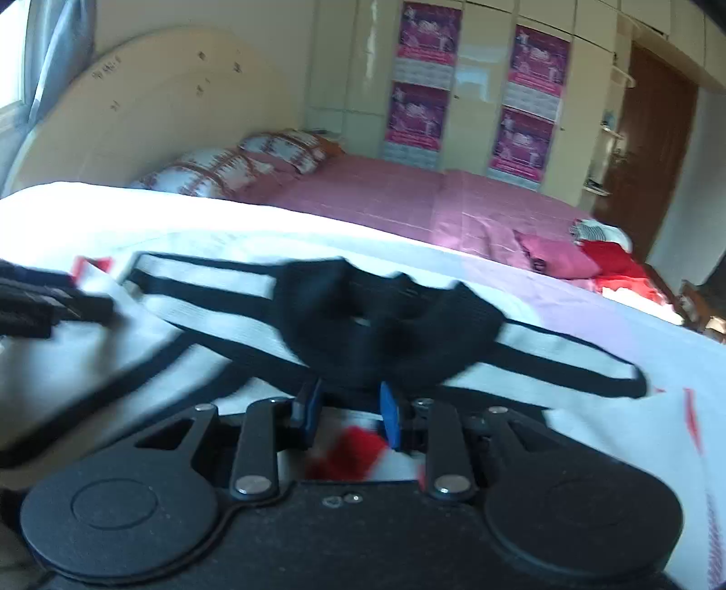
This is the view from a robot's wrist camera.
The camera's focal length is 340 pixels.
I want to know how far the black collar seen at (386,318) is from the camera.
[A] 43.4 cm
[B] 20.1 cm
[B] 20.1 cm
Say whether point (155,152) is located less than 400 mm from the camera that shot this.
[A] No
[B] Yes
[A] No
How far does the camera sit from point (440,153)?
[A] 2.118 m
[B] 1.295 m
[A] 2.118 m
